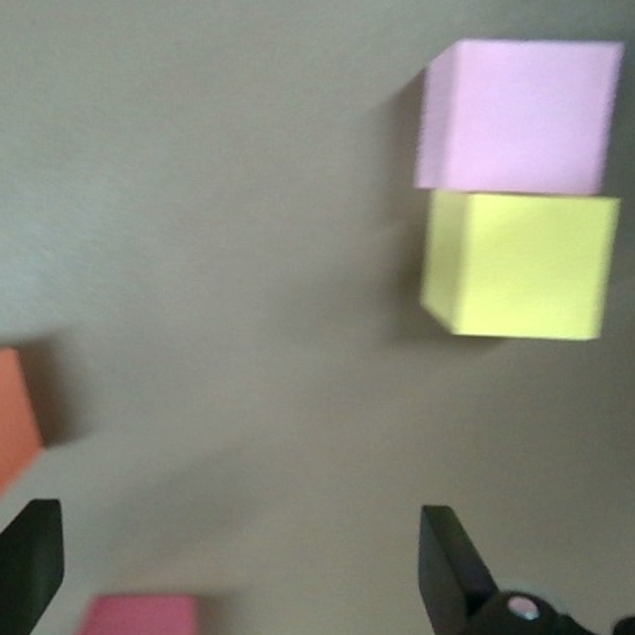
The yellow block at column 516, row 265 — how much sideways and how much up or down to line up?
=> That's 4.3 in to the right and 2.8 in up.
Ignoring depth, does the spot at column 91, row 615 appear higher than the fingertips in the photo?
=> No.
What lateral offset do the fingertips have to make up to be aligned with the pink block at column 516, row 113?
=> I'd say 4.1 in to the right.
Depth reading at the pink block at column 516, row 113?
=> Roughly 9.5 in.
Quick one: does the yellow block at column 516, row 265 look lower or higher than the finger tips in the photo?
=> The yellow block at column 516, row 265 is higher in the photo.
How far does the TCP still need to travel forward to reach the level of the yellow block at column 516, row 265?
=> 3.7 in forward.
